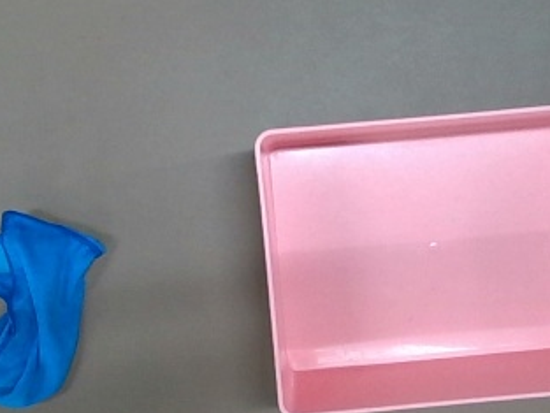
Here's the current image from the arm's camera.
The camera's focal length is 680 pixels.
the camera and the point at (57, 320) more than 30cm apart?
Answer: Yes.
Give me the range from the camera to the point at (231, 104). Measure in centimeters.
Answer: 64.5cm.
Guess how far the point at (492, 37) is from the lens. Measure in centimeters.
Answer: 64.3cm.
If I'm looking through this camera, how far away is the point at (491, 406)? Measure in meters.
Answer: 0.665m.
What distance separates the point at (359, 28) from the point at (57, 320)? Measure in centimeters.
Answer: 39.4cm.
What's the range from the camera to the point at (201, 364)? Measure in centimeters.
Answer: 66.2cm.
